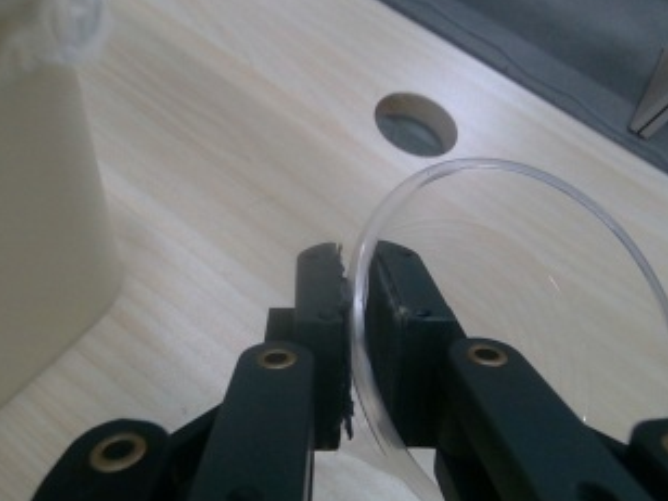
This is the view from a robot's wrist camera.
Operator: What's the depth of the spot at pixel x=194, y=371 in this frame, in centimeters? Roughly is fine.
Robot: Its depth is about 18 cm.
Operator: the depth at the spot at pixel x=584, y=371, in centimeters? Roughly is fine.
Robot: 21 cm, roughly.
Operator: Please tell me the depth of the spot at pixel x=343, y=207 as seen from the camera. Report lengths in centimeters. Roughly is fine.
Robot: The camera is 23 cm from the spot at pixel x=343, y=207.
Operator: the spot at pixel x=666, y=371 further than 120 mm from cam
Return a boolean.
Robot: True
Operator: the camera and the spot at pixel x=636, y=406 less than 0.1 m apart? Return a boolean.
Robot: False
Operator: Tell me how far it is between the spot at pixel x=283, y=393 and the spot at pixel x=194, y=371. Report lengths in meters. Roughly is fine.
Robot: Straight line: 0.13 m.
